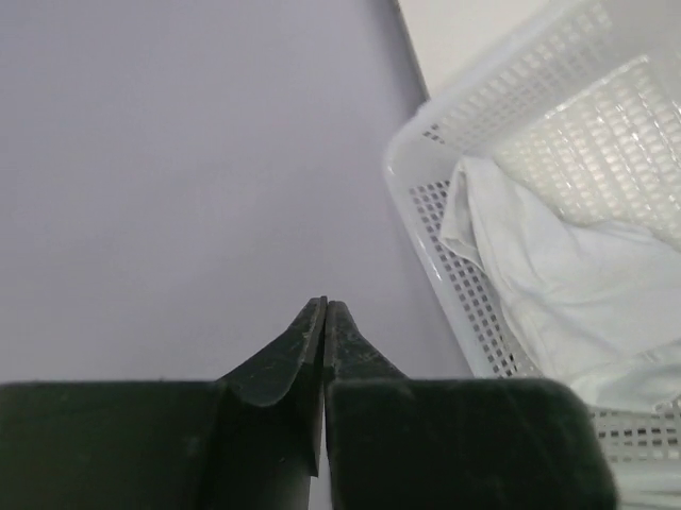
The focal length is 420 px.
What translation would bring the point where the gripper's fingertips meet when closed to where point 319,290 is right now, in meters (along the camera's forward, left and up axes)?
(0.206, 0.014, -0.009)

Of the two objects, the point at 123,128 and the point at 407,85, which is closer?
the point at 123,128

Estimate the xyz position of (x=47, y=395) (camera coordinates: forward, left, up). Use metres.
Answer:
(0.034, 0.024, -0.011)

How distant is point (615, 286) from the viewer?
34.2cm

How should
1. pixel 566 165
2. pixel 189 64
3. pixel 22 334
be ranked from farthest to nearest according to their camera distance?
pixel 566 165, pixel 189 64, pixel 22 334

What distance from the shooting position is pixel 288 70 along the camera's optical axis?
40.3 cm

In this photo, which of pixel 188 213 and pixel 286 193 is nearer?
pixel 188 213

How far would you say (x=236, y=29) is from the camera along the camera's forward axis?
369 mm

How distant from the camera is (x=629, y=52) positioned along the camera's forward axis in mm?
335

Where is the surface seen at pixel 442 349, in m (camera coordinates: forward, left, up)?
(0.458, -0.109, -0.097)

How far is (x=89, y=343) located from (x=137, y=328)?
26 millimetres

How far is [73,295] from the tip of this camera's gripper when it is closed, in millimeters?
161

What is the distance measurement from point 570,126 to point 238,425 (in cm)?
42.8

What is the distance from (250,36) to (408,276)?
0.28 m

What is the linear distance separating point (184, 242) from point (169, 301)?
0.04 meters

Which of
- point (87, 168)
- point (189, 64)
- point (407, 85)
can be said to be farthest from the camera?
point (407, 85)

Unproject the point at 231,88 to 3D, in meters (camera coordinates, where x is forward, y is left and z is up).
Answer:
(0.346, 0.094, 0.144)

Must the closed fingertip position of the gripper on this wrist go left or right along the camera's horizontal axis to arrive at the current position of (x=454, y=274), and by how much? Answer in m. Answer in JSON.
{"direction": "right", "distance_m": 0.115}

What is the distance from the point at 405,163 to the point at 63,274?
28.3cm

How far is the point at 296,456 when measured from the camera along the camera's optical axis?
2.51 inches

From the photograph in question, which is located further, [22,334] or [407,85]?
[407,85]

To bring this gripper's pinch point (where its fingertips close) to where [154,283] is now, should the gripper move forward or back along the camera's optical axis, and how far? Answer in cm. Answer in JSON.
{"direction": "forward", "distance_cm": 10.9}

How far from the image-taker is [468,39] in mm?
384

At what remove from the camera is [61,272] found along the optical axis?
224 mm

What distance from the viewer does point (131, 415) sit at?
0.03m

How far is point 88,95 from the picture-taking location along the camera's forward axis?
0.854ft
